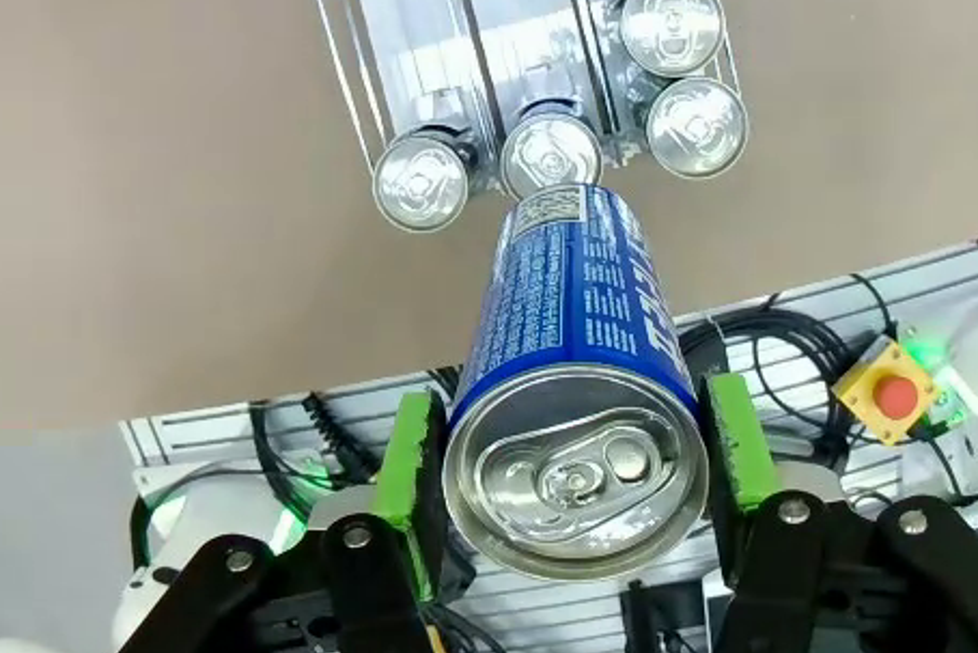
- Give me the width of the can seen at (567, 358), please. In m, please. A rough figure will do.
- 0.04 m.
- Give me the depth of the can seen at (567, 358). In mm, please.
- 132 mm.
